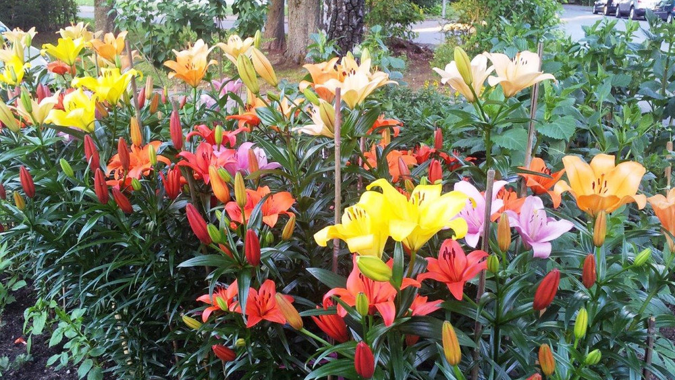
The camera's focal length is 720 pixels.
1. Estimate depth: the pink lily near [537, 226]. (in mm) Reply in plain English.
I'd say 1233 millimetres.
2. Estimate depth: the red lily near [454, 266]. (in mm) Reply in plain English.
I'd say 1141 millimetres.
3. Estimate depth: the orange lily near [602, 183]. (in mm) Reply in plain English.
I'd say 1192 millimetres.
4. Estimate depth: the lily flower near [420, 212]. (in mm) Reply in plain English.
I'd say 1070 millimetres.
5. Estimate depth: pixel [496, 308]. (in mm) Reply in plain English.
I'd say 1161 millimetres.
6. Estimate depth: the bamboo stake near [337, 175]. (in mm) Reply in plain English.
I'd say 1252 millimetres.
7. I need to know which of pixel [352, 96] and pixel [432, 223] is farther from the camera. Reply in plain English.
Pixel [352, 96] is further.
